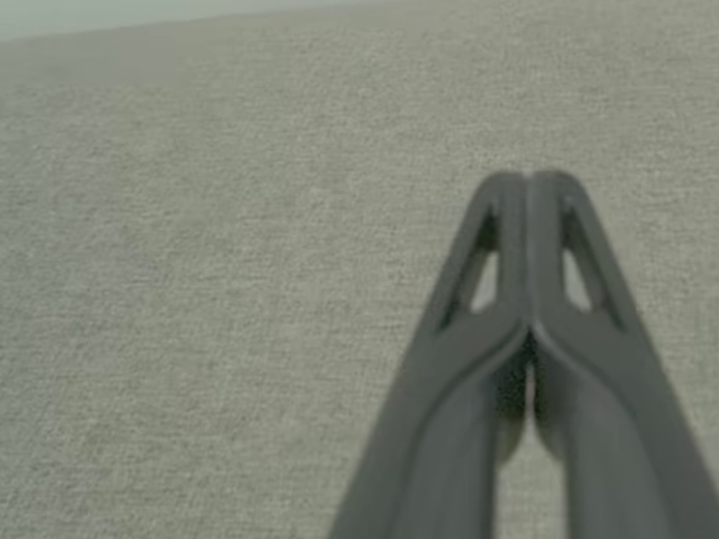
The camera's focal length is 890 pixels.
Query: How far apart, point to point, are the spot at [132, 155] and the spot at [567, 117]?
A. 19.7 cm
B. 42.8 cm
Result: A. 19.7 cm
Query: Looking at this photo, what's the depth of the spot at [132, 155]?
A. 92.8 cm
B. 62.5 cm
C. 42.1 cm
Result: C. 42.1 cm
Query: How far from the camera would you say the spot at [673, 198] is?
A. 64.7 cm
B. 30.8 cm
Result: B. 30.8 cm
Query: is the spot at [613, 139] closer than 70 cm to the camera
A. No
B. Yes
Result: B. Yes
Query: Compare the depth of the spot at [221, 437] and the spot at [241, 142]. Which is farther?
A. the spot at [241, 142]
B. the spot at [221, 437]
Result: A. the spot at [241, 142]
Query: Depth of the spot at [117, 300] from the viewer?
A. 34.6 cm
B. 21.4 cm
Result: A. 34.6 cm
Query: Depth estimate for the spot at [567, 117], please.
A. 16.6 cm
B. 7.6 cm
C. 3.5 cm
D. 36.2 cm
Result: D. 36.2 cm
